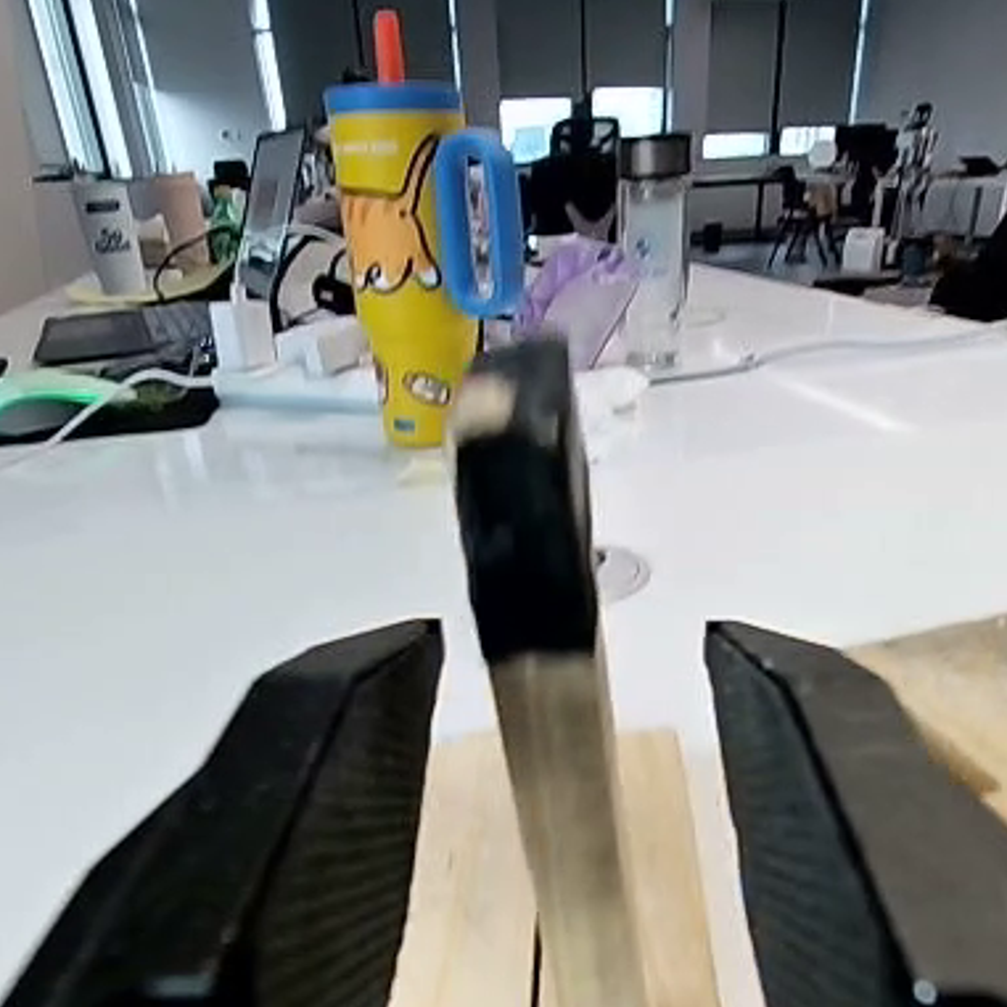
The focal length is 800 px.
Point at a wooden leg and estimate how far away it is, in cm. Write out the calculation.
Pixel: (559, 767)
Opposite edges: (505, 760), (613, 748)
Size in pixels = √((613 - 505)² + (760 - 748)²) = 109 px
Real size ≈ 1.1 cm
Distance from the camera = focal length × real size / size in pixels = 800 × 1.1 / 109 = 8.1 cm
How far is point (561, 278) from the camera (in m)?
0.697
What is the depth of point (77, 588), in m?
0.372
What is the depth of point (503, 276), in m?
0.487
